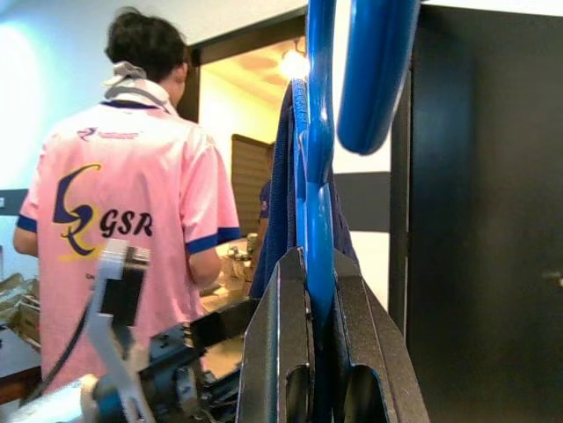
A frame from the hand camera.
**quick q: the pink shirt seen at 124,229 under 20 inches from the cam?**
No.

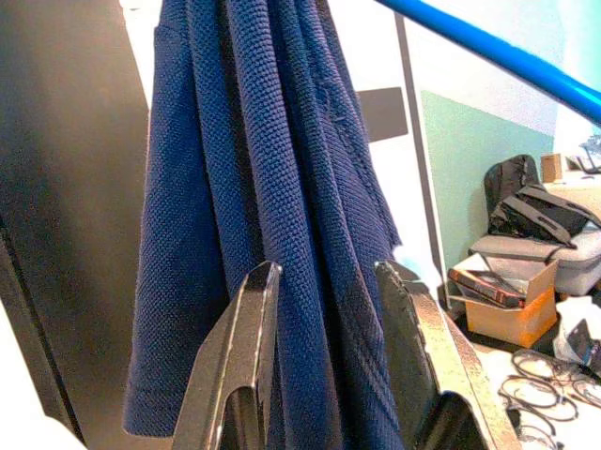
**quick q: the bunched navy fabric seen at 281,187 under 3.1 inches from the cam?**
No.

